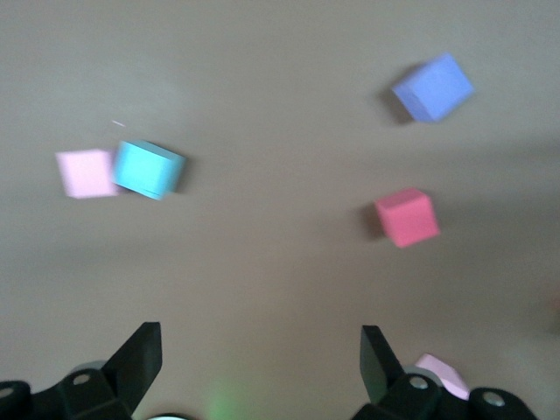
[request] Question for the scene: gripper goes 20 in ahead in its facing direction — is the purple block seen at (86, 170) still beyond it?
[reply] nope
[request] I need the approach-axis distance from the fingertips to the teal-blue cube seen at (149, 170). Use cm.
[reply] Around 28.5 cm to go.
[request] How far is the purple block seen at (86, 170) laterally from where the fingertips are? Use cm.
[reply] It comes to 25.8 cm left.
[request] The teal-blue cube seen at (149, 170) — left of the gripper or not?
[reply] yep
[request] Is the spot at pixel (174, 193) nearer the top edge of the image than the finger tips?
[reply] Yep.
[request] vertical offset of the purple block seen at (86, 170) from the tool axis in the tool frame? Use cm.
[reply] Go 9.5 cm up.
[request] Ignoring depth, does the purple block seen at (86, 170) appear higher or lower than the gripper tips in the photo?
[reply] In the photo, the purple block seen at (86, 170) appears higher than the gripper tips.
